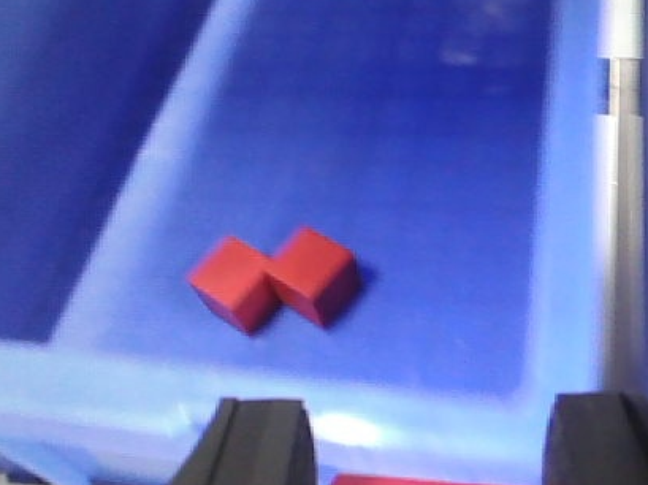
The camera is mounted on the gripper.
Find the true width of the small red cube @ (230, 281). Roughly is fine.
Answer:
0.05 metres
